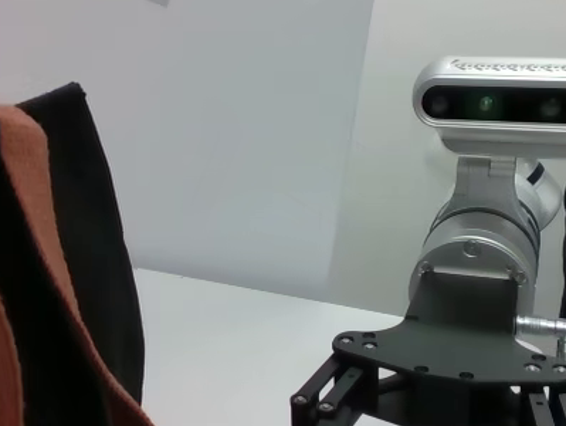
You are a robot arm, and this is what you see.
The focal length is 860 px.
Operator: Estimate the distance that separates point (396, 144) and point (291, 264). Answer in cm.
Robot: 92.2
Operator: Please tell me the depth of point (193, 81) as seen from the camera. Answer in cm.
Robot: 81.7
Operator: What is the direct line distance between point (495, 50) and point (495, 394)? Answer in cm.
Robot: 143.7
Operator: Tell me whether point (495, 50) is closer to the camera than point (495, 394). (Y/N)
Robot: N
